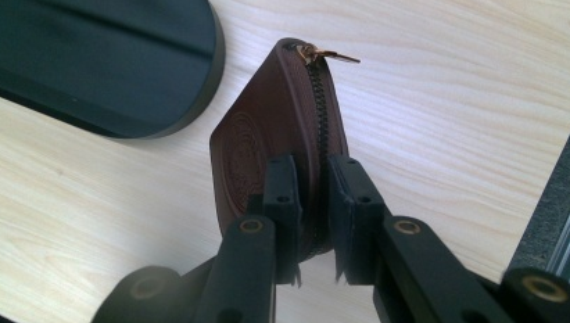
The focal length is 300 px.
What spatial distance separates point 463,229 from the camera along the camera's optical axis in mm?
254

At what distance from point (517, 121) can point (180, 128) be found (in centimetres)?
28.3

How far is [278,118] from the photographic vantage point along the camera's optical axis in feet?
0.424

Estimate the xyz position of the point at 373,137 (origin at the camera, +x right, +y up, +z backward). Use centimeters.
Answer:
(7.5, 2.0, -25.6)

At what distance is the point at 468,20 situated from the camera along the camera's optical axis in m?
0.247

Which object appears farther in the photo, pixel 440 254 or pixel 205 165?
pixel 205 165

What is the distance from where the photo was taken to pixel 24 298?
283mm

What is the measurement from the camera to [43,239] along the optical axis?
0.915ft

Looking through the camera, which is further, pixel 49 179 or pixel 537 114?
pixel 49 179

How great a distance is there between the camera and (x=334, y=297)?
0.263m

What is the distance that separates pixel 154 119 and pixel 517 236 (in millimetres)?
326

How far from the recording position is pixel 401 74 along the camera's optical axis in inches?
9.94

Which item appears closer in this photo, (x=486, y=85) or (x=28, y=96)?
(x=486, y=85)

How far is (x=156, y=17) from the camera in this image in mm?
261

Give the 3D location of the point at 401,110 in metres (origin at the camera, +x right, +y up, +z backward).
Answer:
(0.098, 0.043, -0.254)

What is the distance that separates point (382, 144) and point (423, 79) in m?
0.064

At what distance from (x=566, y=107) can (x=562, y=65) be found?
0.034m

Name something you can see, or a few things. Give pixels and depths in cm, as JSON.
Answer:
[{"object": "brown zip pouch", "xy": [268, 140], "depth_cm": 13.8}]
